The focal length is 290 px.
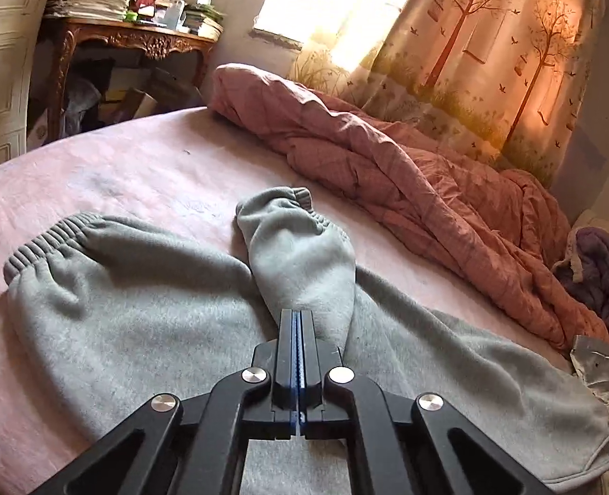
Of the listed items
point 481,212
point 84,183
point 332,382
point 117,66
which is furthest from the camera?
point 117,66

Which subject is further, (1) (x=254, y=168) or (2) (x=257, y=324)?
(1) (x=254, y=168)

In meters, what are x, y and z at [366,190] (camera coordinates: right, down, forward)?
(0.128, -0.116, 0.581)

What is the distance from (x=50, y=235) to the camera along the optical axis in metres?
0.170

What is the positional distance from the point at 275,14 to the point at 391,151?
1.120 m

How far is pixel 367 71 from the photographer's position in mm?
1105

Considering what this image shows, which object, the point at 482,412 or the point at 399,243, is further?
the point at 399,243

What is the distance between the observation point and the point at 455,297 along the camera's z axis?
47.8 centimetres

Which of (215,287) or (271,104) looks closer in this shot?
(215,287)

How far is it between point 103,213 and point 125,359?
0.197 meters

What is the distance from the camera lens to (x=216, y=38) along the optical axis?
113.0 cm

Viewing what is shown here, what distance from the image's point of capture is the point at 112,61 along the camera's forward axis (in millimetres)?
891

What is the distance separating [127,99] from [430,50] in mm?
1367

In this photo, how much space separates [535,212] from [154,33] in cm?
149.9

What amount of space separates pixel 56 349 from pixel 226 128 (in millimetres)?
649

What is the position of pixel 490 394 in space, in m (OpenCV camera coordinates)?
(0.211, 0.165, 0.246)

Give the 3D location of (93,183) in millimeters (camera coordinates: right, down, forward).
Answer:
(-272, -82, 297)

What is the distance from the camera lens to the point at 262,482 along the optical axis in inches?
5.05

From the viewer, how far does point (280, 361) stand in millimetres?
88

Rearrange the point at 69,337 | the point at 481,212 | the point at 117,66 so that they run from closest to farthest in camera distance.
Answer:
the point at 69,337 < the point at 481,212 < the point at 117,66

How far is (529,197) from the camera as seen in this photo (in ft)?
2.602

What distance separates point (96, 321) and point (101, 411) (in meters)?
0.069

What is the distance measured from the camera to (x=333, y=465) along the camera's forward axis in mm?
152
